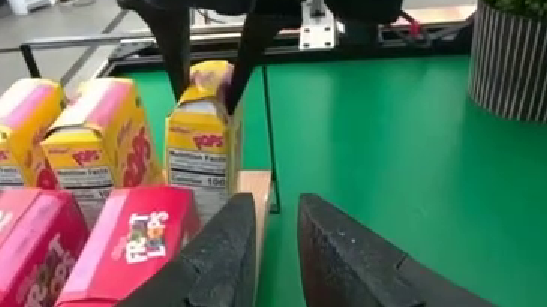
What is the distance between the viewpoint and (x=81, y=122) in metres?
0.282

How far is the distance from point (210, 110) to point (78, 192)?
10.5 centimetres

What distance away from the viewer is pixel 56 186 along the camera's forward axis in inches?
13.08

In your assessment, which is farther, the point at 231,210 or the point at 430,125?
the point at 430,125

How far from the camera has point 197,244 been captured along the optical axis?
0.078m

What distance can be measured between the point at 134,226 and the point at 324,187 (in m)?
0.290

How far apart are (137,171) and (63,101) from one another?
0.081 metres

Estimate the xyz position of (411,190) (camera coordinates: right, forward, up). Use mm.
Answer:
(127, 464, -34)

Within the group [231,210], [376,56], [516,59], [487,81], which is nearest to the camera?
[231,210]

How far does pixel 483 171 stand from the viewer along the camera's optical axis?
0.478 m

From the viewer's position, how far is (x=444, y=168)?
1.596ft

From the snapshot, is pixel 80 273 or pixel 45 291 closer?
pixel 80 273

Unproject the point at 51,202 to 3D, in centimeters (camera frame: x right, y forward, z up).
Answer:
(-10.8, 23.0, -2.4)

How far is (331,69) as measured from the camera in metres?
0.671

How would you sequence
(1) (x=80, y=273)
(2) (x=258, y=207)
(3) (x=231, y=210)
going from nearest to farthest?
(3) (x=231, y=210), (1) (x=80, y=273), (2) (x=258, y=207)

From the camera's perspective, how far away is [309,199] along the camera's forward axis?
105 millimetres

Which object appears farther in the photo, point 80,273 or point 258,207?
point 258,207

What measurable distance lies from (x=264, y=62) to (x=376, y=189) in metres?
0.303

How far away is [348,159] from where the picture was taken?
1.672 feet

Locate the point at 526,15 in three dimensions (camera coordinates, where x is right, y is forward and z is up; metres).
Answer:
(0.241, 0.476, 0.132)

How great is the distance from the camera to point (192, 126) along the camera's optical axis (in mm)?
270

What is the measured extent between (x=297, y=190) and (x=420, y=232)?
11.8 cm

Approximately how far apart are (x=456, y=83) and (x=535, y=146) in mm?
140
